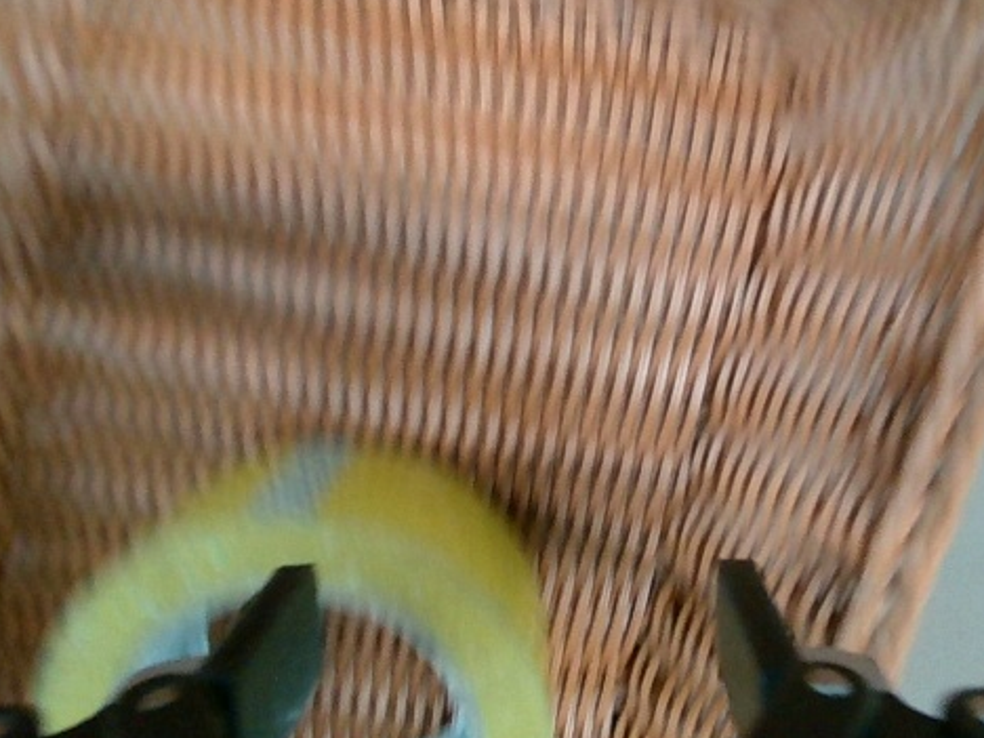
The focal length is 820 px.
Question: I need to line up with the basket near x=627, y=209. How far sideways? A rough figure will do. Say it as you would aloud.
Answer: One inch to the right

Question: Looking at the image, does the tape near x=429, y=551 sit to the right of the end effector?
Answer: No

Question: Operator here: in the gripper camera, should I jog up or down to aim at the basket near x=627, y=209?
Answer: Up

